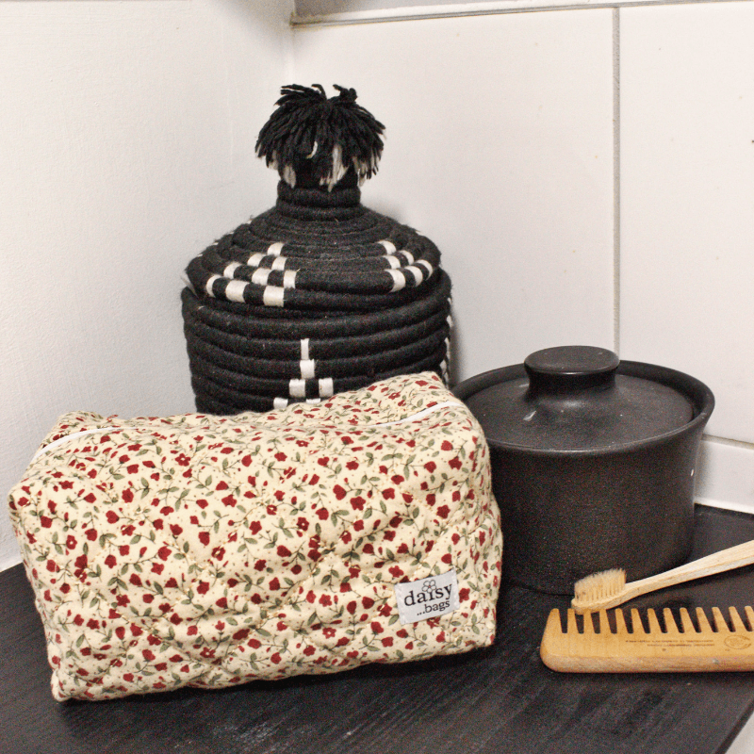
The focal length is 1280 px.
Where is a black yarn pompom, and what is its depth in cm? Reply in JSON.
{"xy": [320, 137], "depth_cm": 77.9}
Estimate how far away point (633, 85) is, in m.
0.78
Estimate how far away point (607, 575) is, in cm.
71.6
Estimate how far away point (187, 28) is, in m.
0.85
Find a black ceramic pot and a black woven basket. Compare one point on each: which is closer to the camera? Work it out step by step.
Black ceramic pot: at (591, 463), depth: about 69.4 cm
Black woven basket: at (315, 276), depth: about 77.0 cm
Comparison: 69.4 < 77.0
Closer to the camera: black ceramic pot
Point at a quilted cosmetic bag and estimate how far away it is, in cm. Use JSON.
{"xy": [258, 539], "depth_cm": 64.5}
